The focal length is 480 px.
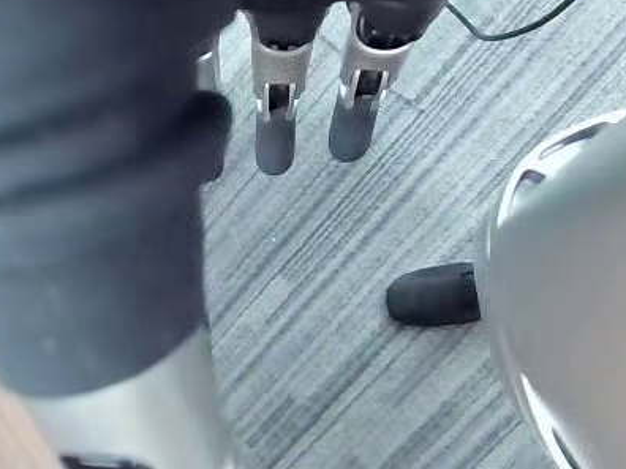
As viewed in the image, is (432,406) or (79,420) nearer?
(79,420)

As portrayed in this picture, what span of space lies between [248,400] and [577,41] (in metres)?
0.570

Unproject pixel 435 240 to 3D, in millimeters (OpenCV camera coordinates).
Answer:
(140, 9, 604)

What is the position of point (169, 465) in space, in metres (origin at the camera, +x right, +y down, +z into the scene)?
(-0.020, 0.032, 0.063)

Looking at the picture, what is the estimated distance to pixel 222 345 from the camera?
2.042ft

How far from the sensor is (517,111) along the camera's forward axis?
24.05 inches

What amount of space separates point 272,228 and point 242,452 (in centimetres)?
29.4

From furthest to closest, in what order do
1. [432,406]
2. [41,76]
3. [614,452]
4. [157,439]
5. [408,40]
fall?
[432,406]
[614,452]
[408,40]
[157,439]
[41,76]

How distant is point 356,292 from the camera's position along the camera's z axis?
0.607m

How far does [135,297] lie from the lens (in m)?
0.052

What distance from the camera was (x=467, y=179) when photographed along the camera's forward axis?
60.8 cm

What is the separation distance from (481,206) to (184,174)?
0.586 metres

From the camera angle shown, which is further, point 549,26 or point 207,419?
point 549,26

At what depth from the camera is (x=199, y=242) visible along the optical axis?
6.1 cm

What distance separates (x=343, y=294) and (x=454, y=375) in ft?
0.500

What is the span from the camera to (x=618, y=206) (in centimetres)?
16.1

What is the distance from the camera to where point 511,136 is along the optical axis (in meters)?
0.608

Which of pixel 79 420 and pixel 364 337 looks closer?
pixel 79 420

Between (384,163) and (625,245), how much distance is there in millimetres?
476

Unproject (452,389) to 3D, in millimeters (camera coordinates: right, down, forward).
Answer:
(156, 178, 577)

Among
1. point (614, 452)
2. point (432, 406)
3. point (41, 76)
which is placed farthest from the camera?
point (432, 406)

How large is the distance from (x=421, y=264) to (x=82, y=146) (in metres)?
0.580

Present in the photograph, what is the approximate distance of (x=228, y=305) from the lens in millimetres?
628
